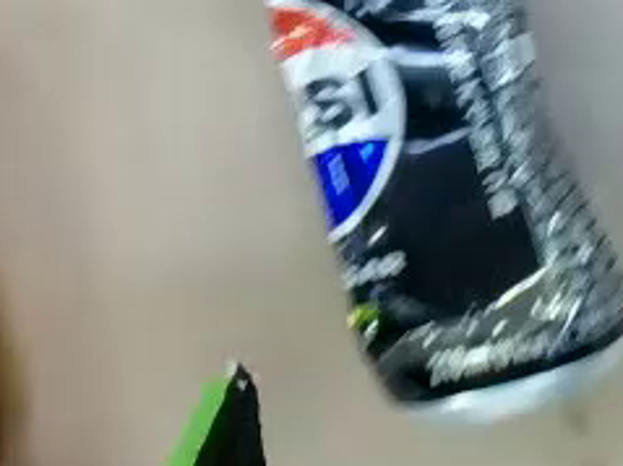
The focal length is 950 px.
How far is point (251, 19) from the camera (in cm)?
20.0
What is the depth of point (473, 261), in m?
0.16
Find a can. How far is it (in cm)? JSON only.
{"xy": [423, 87], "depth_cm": 15.6}
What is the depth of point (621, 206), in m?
0.20
